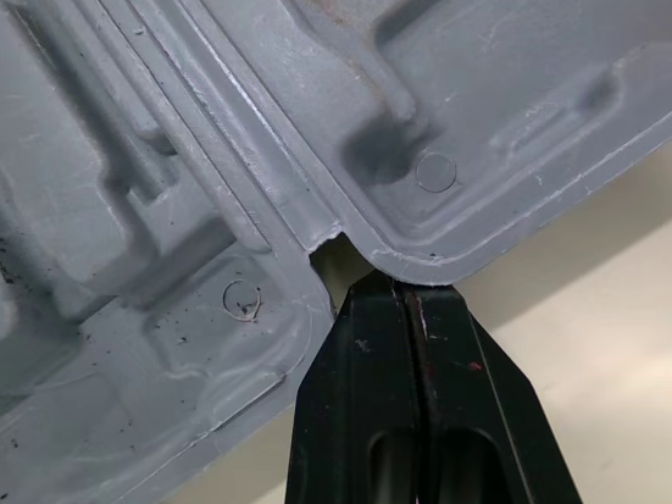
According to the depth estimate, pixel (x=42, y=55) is 101 millimetres from the camera.
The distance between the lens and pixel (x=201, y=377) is 98 millimetres.
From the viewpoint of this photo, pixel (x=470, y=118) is 90 millimetres away.
